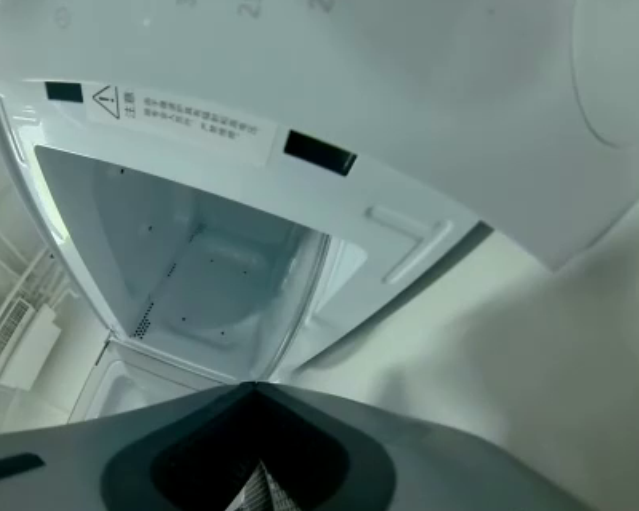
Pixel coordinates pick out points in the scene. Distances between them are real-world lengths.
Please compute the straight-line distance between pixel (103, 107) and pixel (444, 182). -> Best guess: 124 mm.
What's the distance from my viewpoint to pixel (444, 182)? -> Maybe 81 mm.
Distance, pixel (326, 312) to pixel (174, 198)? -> It comes to 305 mm.
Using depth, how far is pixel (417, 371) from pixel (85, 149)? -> About 194 mm.
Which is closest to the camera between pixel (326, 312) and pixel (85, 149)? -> Pixel (85, 149), it seems.
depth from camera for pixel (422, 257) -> About 105 mm.
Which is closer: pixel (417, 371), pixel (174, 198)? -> Going with pixel (417, 371).
